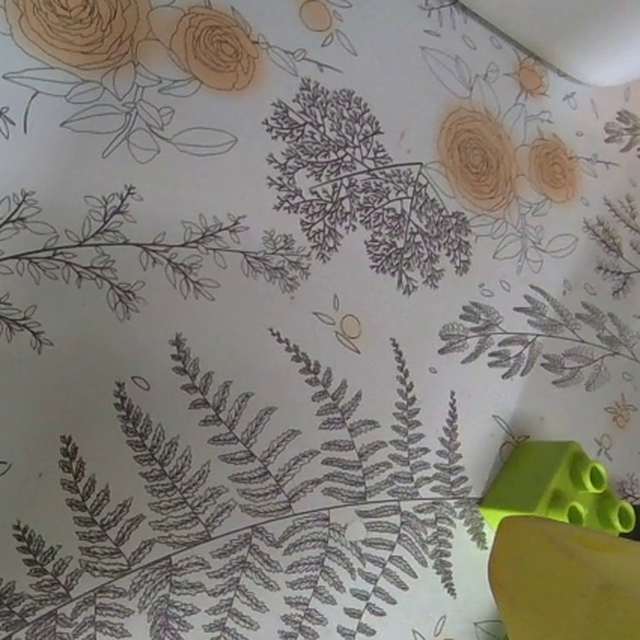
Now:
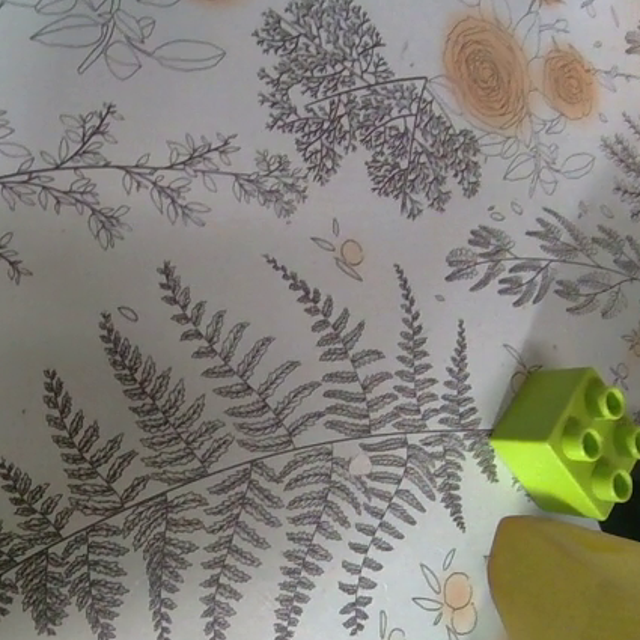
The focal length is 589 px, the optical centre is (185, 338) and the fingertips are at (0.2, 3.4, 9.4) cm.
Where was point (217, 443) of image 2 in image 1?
[221, 508]
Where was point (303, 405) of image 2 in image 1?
[302, 472]
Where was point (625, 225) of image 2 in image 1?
[607, 302]
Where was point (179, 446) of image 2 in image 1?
[185, 510]
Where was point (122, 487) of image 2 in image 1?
[130, 549]
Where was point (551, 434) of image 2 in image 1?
[538, 505]
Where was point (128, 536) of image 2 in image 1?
[134, 598]
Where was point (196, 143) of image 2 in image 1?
[208, 223]
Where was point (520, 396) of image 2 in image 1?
[508, 465]
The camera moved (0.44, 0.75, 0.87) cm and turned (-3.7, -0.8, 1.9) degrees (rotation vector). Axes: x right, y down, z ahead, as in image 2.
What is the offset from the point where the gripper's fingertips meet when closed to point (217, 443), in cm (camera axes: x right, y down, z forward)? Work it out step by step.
Match in image 1: (221, 508)
Lens distortion: small
With the camera's turn undone = (221, 508) rotated by (3.7, 0.8, -1.9) degrees = (234, 466)
Parallax in y = 466 - 443 = 23 px
Pixels from centre = 466 - 338 = 128 px
Depth = (focal length * move down - pixels from centre * move ahead) / parallax = (589 * 0.75 - 128 * 0.87) / 23 = (441.75 - 111.36) / 23 = 330.39 / 23 = 14.4 cm
Right of the camera = (x - centre x) * depth / focal length = (217 - 185) * 14.4 / 589 = 0.8 cm
Down from the camera = (y - centre y) * depth / focal length = (443 - 338) * 14.4 / 589 = 2.6 cm
From the fingertips = (right, down, depth) - fingertips = (0.8, 2.6, 14.4) - (0.2, 3.4, 9.4) = (0.6, -0.8, 5.0) cm
Between the fingers? no
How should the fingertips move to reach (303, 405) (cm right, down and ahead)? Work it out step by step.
Match in image 1: (302, 472)
Lens distortion: small
With the camera's turn undone = (302, 472) rotated by (3.7, 0.8, -1.9) degrees = (313, 429)
Parallax in y = 429 - 405 = 24 px
Pixels from centre = 429 - 338 = 91 px
Depth = (focal length * move down - pixels from centre * move ahead) / parallax = (589 * 0.75 - 91 * 0.87) / 24 = (441.75 - 79.17) / 24 = 362.58 / 24 = 15.1 cm
Right of the camera = (x - centre x) * depth / focal length = (303 - 185) * 15.1 / 589 = 3.0 cm
Down from the camera = (y - centre y) * depth / focal length = (405 - 338) * 15.1 / 589 = 1.7 cm
From the fingertips = (right, down, depth) - fingertips = (3.0, 1.7, 15.1) - (0.2, 3.4, 9.4) = (2.8, -1.7, 5.7) cm
Between the fingers? no
